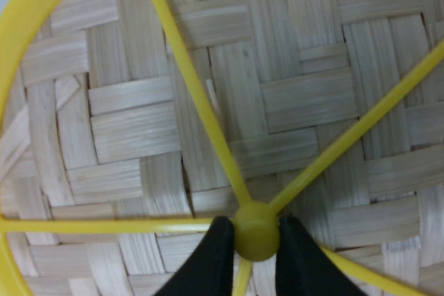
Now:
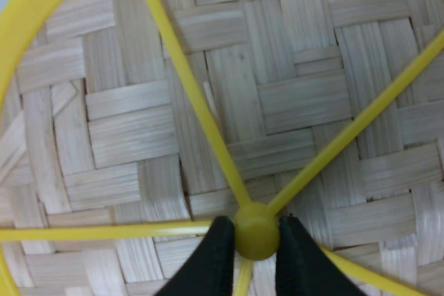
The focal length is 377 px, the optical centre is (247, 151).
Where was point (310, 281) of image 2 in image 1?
on the gripper
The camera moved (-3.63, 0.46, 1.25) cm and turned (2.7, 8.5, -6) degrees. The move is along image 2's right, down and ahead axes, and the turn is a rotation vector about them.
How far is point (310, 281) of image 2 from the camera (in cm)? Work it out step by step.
Match in image 1: it moves with the camera, so can't triangulate
Estimated depth ≈ 8.0 cm
